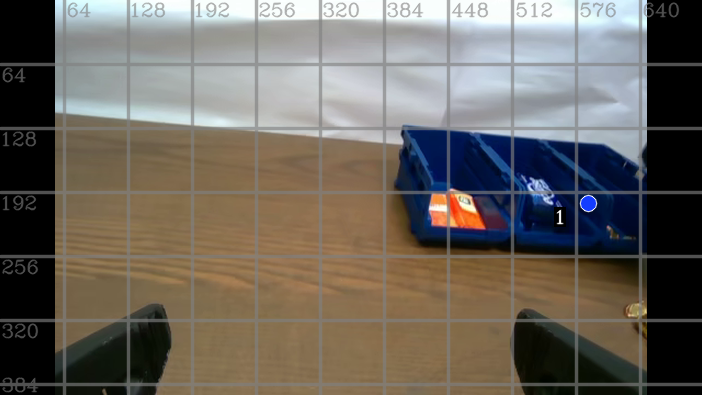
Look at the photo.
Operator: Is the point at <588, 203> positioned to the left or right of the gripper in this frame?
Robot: Pretty sure it's right.
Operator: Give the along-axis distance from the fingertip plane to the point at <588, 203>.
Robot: It's 11.6 inches.
